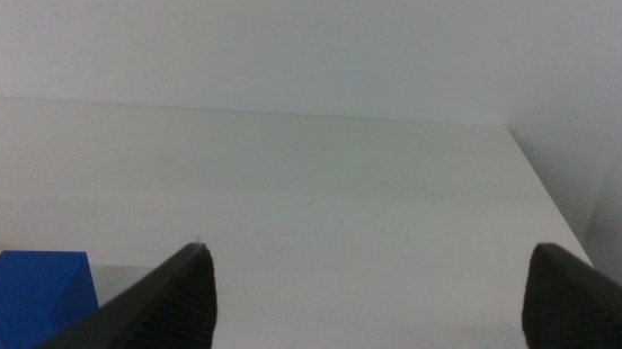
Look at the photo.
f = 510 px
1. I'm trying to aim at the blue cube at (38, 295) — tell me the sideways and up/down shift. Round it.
7 in left and 4 in down
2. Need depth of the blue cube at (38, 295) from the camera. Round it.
approx. 11 in
